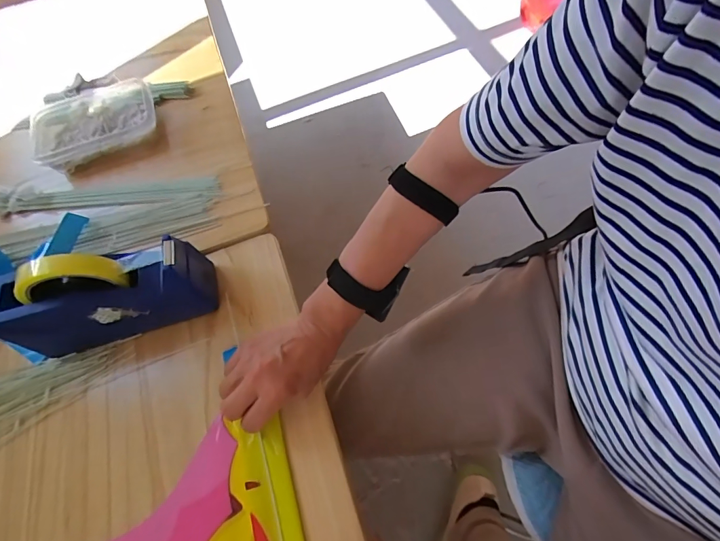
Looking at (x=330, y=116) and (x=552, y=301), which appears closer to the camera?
(x=552, y=301)

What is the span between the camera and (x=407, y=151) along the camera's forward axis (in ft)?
4.196

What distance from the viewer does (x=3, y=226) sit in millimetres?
589

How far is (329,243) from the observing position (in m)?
1.241

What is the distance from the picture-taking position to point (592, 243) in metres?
0.367

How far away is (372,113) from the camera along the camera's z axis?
133.9 cm

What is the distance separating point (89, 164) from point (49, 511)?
462mm

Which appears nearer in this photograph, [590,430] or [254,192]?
[590,430]

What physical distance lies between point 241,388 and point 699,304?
1.166ft

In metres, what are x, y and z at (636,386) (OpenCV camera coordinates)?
(0.204, 0.085, 0.290)

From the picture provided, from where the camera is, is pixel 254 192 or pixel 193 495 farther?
pixel 254 192

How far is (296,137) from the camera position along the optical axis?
134.3cm

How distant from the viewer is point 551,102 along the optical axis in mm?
243

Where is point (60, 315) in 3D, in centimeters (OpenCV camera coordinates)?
(-30.8, 4.5, 42.4)

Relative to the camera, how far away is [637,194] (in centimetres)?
23.0

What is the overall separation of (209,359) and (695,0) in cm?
48.9

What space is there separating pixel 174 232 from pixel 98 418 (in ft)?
0.772

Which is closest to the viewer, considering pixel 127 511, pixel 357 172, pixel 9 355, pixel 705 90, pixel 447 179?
pixel 705 90

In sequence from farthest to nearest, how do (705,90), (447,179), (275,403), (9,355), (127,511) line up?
(9,355) → (127,511) → (275,403) → (447,179) → (705,90)

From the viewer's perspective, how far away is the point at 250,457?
41.4 centimetres

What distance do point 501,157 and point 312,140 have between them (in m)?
1.127

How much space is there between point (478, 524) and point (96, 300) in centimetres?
65.4

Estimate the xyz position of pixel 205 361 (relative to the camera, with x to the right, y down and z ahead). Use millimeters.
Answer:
(-176, 103, 466)
